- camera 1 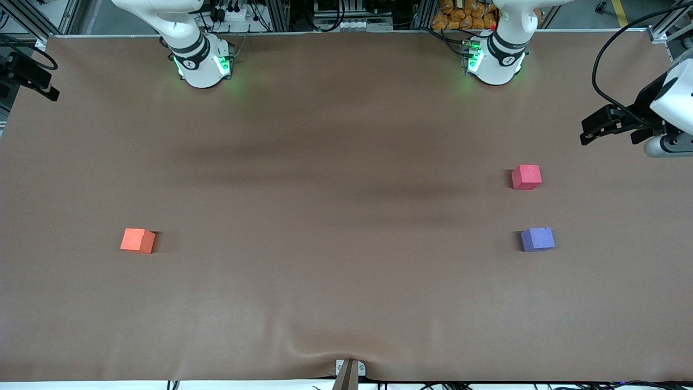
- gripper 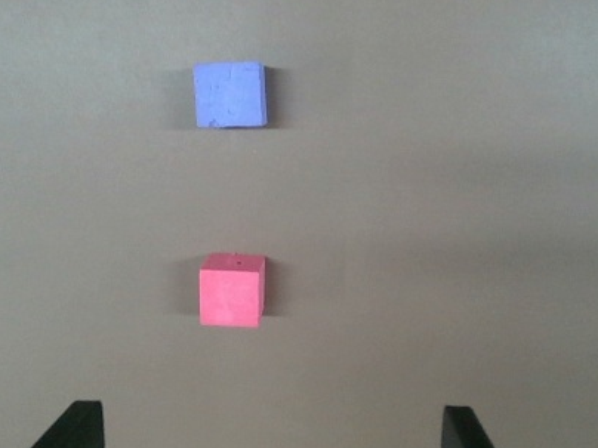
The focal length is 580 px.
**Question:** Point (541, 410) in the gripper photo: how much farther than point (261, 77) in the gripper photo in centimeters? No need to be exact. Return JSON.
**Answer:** {"value_cm": 12}

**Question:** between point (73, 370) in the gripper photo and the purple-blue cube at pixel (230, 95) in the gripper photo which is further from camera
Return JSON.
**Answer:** {"value": "point (73, 370) in the gripper photo"}

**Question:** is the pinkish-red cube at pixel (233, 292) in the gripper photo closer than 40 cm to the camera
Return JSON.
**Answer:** {"value": false}

